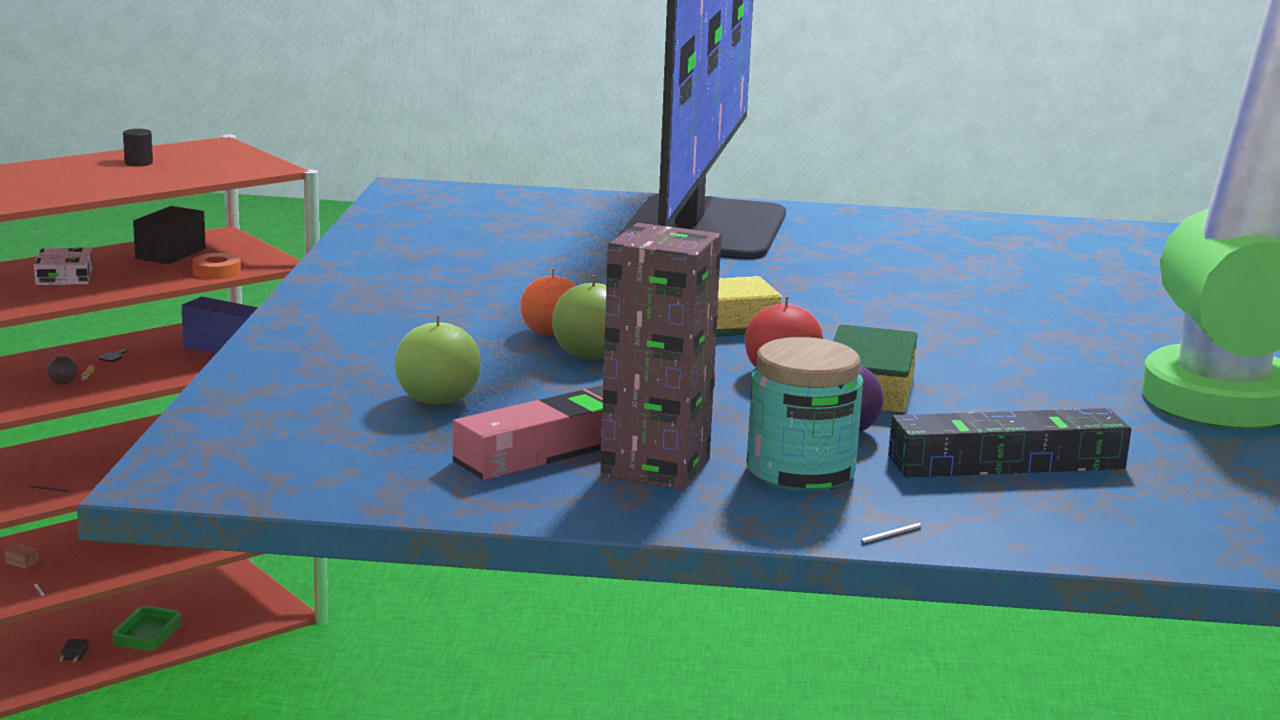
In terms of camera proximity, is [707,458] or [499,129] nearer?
[707,458]

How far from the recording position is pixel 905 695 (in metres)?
2.740

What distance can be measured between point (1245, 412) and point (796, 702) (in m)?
1.197

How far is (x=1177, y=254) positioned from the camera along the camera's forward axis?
66.35 inches

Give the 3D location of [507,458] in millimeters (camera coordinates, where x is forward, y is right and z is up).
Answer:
(1494, -105, -78)

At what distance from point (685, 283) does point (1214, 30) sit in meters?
3.720

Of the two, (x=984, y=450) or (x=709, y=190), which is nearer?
(x=984, y=450)

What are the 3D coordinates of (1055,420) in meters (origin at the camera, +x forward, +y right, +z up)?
(1.551, 0.343, -0.050)

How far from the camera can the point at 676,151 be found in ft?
6.313

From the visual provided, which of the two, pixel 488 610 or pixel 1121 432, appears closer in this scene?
pixel 1121 432

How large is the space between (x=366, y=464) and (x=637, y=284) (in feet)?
0.879

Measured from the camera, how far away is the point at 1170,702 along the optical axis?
274.8cm

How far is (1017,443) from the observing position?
60.19 inches

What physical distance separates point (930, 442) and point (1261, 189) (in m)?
0.377

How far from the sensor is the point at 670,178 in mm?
1905

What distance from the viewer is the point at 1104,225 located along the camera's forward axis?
2.277 m

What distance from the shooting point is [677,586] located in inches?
119.87
